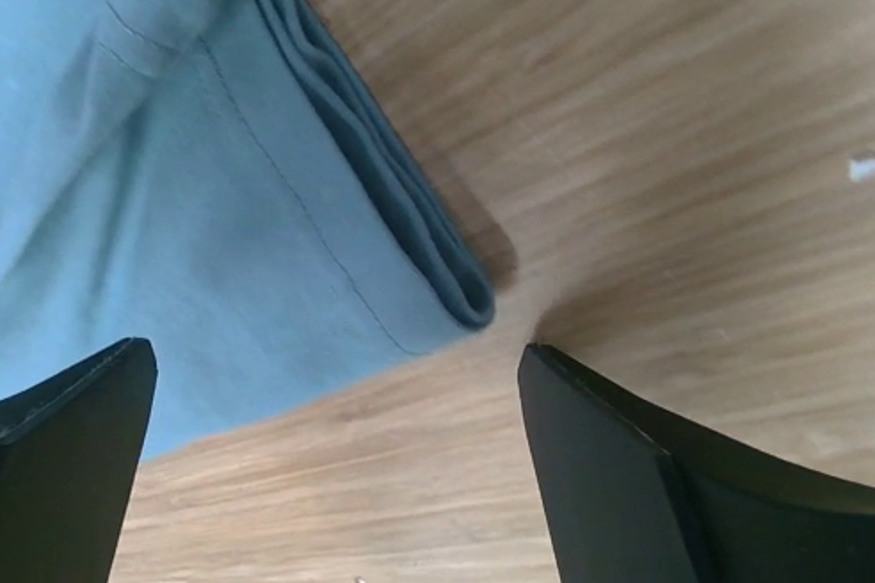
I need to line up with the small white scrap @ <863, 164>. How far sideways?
That's 8.2 cm to the right.
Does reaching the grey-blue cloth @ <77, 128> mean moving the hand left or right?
I'm going with left.
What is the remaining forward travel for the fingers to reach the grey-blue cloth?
5.1 cm from the fingertips.
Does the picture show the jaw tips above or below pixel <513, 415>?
The jaw tips appear above pixel <513, 415> in the picture.
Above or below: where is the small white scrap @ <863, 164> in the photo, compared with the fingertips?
The small white scrap @ <863, 164> appears above the fingertips in the photo.
